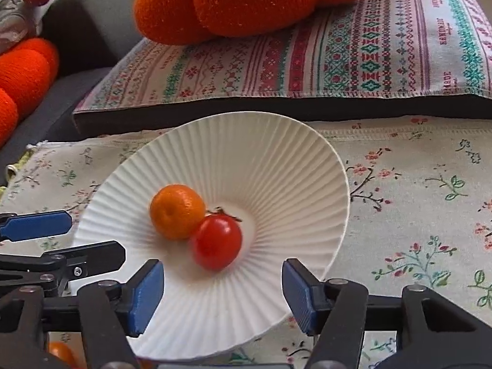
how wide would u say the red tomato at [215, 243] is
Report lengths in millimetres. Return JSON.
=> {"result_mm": 33}
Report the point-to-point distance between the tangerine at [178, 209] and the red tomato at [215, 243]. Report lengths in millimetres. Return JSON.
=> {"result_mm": 41}
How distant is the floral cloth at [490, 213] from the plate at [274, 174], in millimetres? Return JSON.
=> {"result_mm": 167}
